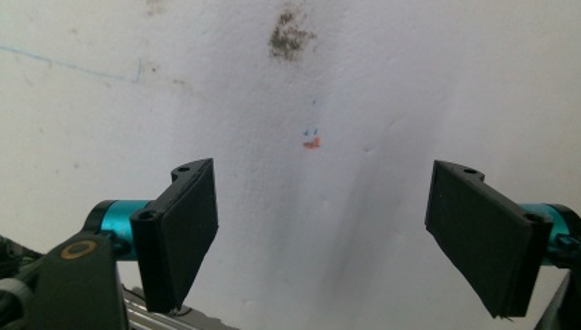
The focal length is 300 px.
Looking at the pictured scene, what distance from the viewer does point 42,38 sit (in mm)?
177

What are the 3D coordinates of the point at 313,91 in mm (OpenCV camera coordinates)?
(12, -37, 155)

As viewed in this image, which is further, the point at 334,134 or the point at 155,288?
the point at 334,134

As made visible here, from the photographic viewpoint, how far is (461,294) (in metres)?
0.164

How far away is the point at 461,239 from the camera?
8.5 cm

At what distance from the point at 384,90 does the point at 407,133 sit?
0.024 meters

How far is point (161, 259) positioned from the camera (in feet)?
0.223

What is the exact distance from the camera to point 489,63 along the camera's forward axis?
0.137m

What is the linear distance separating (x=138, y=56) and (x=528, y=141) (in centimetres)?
20.5

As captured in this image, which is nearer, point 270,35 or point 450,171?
point 450,171

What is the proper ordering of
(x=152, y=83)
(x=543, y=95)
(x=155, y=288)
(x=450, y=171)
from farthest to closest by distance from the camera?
1. (x=152, y=83)
2. (x=543, y=95)
3. (x=450, y=171)
4. (x=155, y=288)

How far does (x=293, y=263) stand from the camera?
0.588ft

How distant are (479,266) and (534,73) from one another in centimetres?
10.8

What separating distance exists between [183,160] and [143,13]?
82 millimetres

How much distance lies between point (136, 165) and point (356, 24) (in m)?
0.148

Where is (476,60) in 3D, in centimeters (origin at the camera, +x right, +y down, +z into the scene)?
(8.6, -4.8, 13.8)

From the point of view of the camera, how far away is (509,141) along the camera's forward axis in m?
0.143

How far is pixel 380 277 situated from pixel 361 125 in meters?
0.087

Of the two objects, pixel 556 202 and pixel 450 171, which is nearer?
pixel 450 171

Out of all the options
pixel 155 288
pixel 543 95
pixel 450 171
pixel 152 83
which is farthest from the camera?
pixel 152 83

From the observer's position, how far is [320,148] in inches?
6.33

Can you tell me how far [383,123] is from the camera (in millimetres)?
152

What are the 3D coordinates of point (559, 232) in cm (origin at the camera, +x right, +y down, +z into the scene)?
(6.6, 1.7, 7.3)
